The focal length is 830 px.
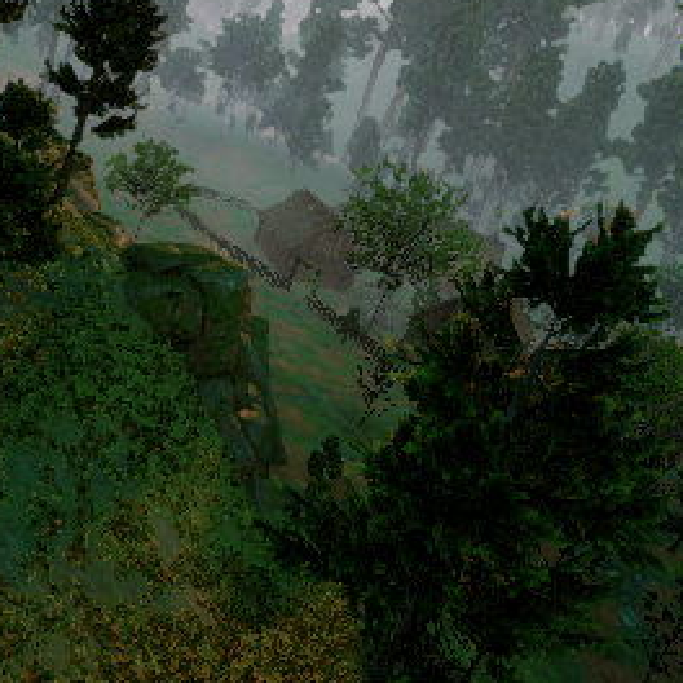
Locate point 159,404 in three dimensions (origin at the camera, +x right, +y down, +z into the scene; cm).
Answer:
(-729, 241, 3234)

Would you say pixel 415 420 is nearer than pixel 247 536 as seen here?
Yes

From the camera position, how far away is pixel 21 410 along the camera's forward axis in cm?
2594

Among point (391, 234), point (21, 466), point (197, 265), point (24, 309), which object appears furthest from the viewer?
point (391, 234)

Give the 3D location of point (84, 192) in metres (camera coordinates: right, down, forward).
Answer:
(-14.23, -8.24, 43.47)

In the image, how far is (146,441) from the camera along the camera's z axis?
1207 inches

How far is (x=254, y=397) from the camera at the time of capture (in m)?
41.0

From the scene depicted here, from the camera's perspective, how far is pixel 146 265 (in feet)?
114

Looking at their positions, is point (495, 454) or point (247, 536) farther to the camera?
point (247, 536)

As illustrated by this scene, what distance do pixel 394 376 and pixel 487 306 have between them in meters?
4.48

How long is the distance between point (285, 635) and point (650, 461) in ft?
51.5

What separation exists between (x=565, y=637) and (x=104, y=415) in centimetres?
1659

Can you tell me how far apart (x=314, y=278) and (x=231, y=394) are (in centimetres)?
4158

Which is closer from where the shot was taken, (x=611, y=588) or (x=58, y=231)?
(x=611, y=588)

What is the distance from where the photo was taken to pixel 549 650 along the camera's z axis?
24126mm

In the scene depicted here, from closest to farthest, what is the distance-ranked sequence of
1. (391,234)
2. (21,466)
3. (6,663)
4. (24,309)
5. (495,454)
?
(495,454) → (6,663) → (21,466) → (24,309) → (391,234)

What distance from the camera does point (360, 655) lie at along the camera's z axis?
31.7m

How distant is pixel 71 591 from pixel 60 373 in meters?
7.93

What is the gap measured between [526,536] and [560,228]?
6.86m

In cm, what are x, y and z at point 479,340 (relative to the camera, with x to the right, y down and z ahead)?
(363, -16, 2361)

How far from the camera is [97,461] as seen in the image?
27.7 m

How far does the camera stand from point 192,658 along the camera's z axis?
86.0 ft

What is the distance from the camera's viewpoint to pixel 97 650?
2302 cm
